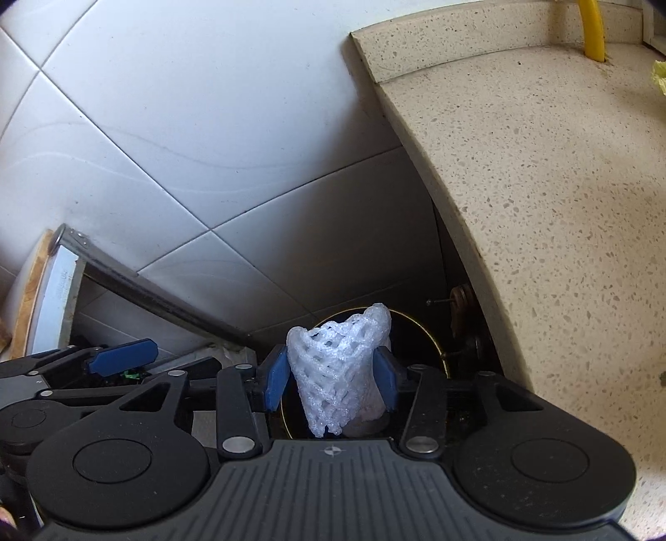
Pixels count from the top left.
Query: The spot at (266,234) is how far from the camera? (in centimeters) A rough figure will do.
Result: Maybe 33 cm.
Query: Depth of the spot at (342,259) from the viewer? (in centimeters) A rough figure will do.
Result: Maybe 39 cm.
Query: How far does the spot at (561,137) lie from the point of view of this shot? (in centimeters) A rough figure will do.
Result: About 11 cm.
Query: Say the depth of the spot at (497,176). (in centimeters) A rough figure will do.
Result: Close to 12 cm.
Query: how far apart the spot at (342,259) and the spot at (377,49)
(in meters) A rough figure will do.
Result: 0.26 m
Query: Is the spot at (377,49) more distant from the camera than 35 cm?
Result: Nope
